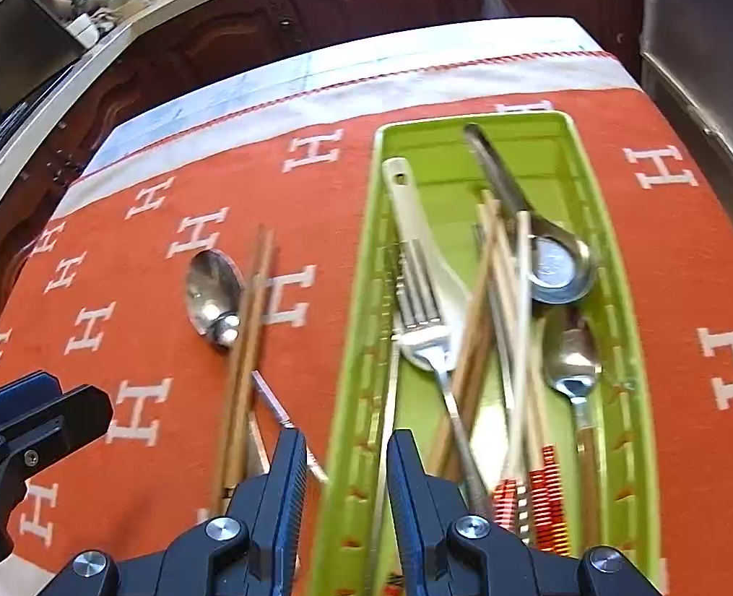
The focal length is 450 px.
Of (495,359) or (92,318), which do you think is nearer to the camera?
(495,359)

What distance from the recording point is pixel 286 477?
0.305ft

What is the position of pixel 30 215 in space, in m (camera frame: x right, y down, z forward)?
(-0.503, -0.139, 0.522)

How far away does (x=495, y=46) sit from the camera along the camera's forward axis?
0.398 metres

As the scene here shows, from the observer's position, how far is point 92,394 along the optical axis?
0.129m

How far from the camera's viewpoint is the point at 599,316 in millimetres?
184

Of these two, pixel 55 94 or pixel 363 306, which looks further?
pixel 55 94

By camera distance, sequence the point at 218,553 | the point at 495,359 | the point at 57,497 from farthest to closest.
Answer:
the point at 57,497, the point at 495,359, the point at 218,553

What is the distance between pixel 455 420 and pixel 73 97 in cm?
79.7

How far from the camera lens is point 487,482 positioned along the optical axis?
0.171m

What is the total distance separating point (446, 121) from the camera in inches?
9.88

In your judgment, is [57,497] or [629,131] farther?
[629,131]

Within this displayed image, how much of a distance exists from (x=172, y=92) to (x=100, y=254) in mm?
732

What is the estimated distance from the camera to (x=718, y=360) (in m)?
0.169

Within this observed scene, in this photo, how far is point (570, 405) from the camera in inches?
7.06

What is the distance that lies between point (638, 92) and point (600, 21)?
26.17 inches

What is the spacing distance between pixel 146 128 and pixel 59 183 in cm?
21.3

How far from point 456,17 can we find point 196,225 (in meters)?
0.755

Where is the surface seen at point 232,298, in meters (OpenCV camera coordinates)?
(-0.081, -0.001, 0.261)

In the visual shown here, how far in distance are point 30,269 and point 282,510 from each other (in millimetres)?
496

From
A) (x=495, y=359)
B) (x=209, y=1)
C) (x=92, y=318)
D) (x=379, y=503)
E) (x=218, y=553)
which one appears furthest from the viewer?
(x=209, y=1)

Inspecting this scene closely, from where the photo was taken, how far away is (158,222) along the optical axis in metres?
0.358

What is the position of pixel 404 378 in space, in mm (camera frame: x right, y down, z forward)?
(19, 39, 211)
